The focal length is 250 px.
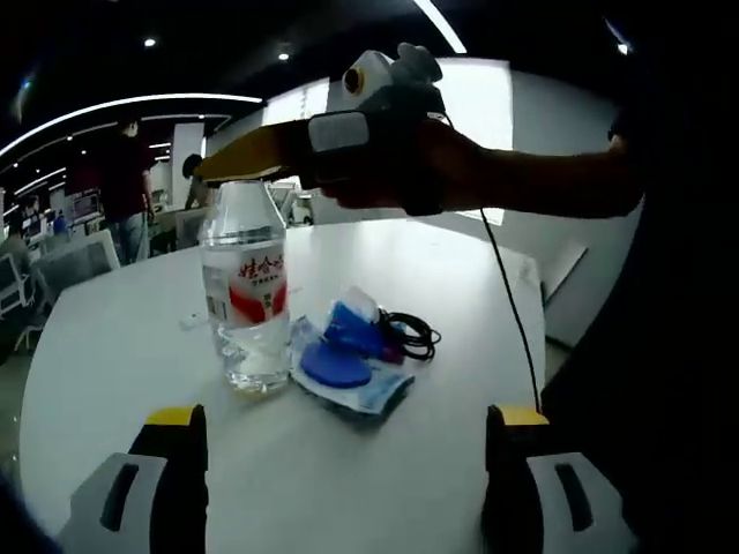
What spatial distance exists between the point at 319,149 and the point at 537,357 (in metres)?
0.508

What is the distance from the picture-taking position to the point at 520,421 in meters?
0.074

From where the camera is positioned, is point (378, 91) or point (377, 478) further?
point (377, 478)

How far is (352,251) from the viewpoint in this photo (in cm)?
81.6

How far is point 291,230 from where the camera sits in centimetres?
104.6

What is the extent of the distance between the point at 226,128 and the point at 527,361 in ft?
21.155

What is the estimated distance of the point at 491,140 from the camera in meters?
1.795

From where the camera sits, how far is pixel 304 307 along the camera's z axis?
48.8 centimetres

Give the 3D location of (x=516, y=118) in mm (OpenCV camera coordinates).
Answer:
(1460, -1623, 1491)

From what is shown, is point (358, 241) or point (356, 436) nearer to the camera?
point (356, 436)

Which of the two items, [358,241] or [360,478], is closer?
[360,478]

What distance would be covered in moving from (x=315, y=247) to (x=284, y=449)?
0.695 m

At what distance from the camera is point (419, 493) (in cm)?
18.2

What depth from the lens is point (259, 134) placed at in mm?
97

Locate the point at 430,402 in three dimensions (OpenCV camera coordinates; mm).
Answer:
(94, 147, 297)

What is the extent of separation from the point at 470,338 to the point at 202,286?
0.628 meters

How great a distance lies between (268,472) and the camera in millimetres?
192
